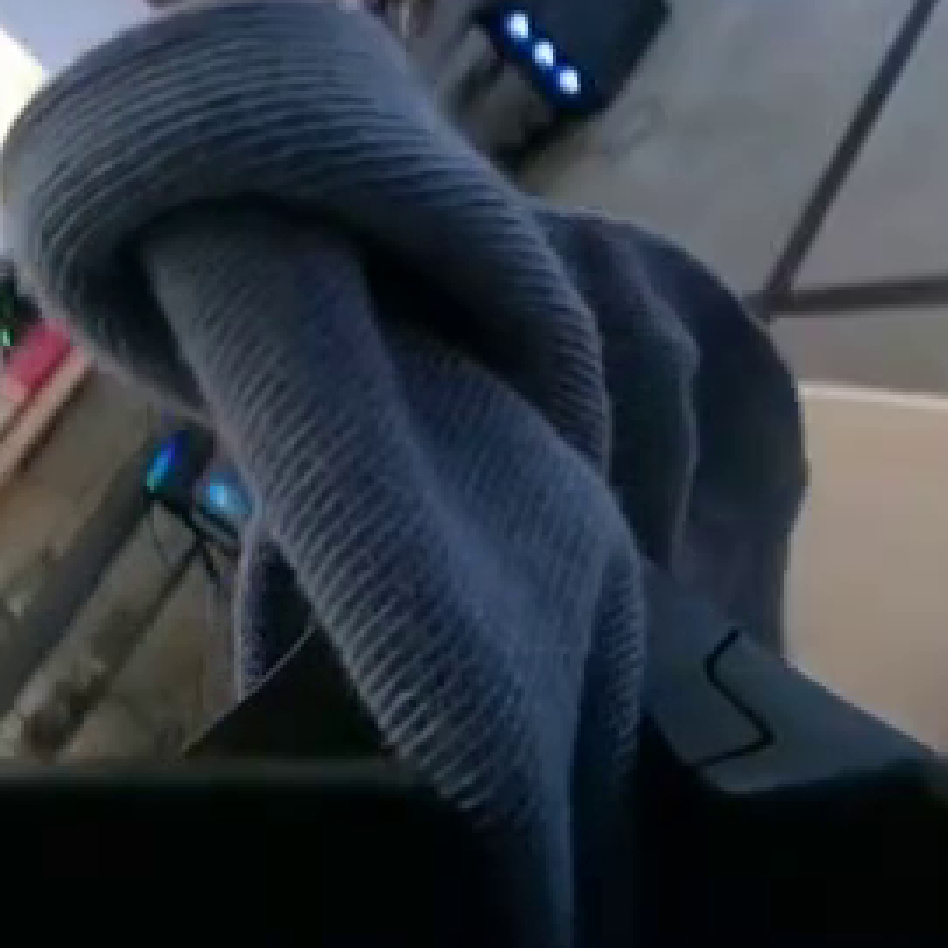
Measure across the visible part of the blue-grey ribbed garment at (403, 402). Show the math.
Physical size: about 5.3 cm
Endpoints: (63, 71), (642, 636)
Size in pixels = sqrt((642 - 63)^2 + (636 - 71)^2) = 809 px
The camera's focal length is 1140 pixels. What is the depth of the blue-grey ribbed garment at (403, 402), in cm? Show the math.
Depth = focal length * physical size / size in pixels = 1140 * 5.3 / 809 = 7.5 cm
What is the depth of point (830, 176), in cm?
246.8
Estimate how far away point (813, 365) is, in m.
2.126
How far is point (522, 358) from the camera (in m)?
0.080
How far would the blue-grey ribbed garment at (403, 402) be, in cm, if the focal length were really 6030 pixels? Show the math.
Depth = focal length * physical size / size in pixels = 6030 * 5.3 / 809 = 39.5 cm
